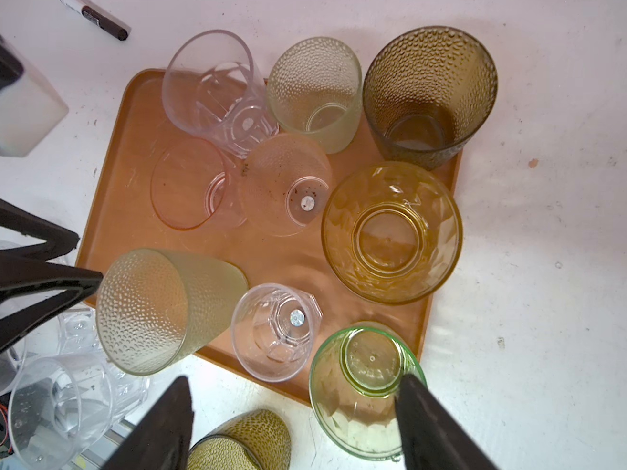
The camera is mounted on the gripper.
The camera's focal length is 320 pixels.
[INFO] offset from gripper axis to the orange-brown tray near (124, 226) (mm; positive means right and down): [-188, 97]
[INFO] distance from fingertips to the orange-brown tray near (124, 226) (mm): 342
